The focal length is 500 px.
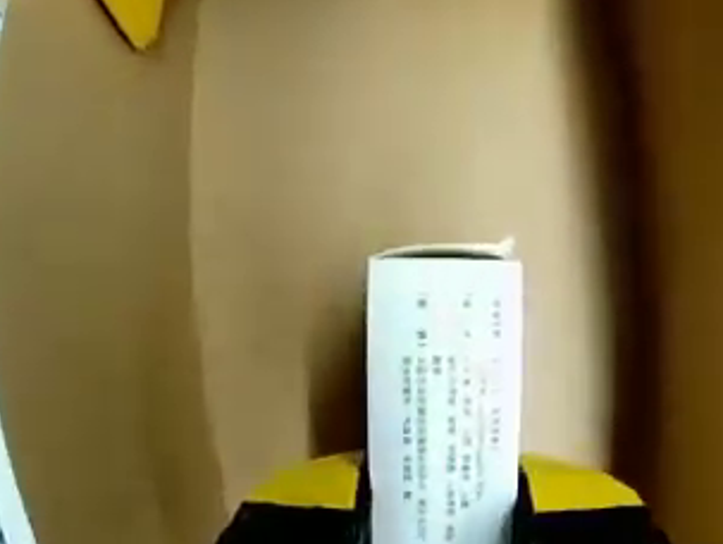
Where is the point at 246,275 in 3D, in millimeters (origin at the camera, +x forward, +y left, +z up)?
(155, 36, -1)

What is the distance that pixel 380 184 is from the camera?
0.15 m

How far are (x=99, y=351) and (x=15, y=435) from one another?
0.03 metres

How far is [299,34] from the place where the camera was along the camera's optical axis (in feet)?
0.50

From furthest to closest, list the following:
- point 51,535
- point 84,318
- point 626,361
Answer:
point 626,361, point 84,318, point 51,535

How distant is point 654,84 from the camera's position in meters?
0.13

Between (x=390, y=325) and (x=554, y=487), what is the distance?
0.04 metres

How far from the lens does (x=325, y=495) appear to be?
0.09m

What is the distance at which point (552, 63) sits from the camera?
146mm

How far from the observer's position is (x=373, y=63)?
0.15 meters

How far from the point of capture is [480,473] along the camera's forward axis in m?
0.09

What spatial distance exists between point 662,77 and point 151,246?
0.520ft

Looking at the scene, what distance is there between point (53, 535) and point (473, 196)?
14.5 cm

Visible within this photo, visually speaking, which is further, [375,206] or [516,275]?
[375,206]

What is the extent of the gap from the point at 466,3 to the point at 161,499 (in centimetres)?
18.1

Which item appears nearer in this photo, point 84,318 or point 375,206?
point 84,318

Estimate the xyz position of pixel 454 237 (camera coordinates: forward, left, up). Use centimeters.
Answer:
(15.1, -2.8, 1.0)

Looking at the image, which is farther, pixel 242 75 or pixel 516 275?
pixel 242 75

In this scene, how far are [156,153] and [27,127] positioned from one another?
0.183 ft

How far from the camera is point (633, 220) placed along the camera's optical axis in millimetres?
146

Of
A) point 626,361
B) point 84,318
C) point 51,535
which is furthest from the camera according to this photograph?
point 626,361

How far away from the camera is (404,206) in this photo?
15.2cm

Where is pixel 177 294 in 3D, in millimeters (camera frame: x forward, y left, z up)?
(147, 56, -8)
